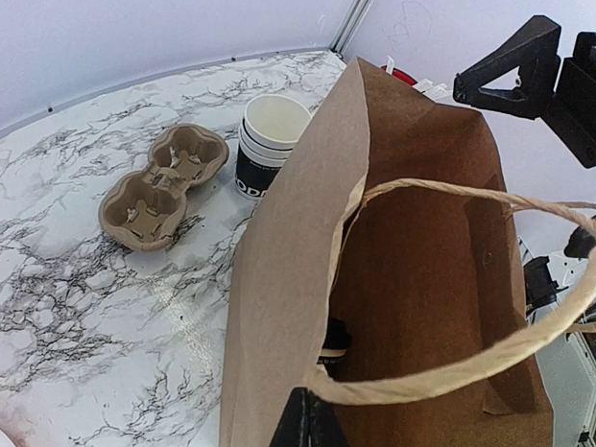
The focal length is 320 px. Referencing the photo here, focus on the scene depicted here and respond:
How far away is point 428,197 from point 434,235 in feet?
0.102

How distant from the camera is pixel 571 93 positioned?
0.443 ft

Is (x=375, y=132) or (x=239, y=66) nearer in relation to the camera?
(x=375, y=132)

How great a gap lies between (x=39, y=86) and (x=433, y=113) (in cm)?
60.0

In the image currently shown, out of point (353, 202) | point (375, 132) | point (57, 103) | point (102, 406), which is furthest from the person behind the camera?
point (57, 103)

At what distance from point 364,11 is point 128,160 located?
0.720 metres

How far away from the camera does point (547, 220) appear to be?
612 mm

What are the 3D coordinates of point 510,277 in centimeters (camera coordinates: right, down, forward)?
(12.7, 3.2, 16.4)

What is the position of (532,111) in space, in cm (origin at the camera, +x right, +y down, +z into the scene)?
(14.6, -7.1, 15.8)

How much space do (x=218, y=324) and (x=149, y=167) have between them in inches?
8.99

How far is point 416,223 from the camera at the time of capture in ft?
0.821

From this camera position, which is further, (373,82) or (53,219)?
(53,219)

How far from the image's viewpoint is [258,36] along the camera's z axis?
2.184 feet

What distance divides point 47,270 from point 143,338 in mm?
158

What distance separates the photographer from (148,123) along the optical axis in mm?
492

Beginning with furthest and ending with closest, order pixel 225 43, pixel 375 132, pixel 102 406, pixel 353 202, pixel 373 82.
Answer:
pixel 225 43, pixel 102 406, pixel 375 132, pixel 373 82, pixel 353 202

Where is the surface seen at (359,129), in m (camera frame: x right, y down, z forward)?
(0.028, -0.044, 0.145)

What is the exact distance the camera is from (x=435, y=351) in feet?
0.674

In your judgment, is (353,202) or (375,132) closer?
(353,202)

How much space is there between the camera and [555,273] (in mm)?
417

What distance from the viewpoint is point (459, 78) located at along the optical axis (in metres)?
0.137

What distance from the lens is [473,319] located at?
186mm

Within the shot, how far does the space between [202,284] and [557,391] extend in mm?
765
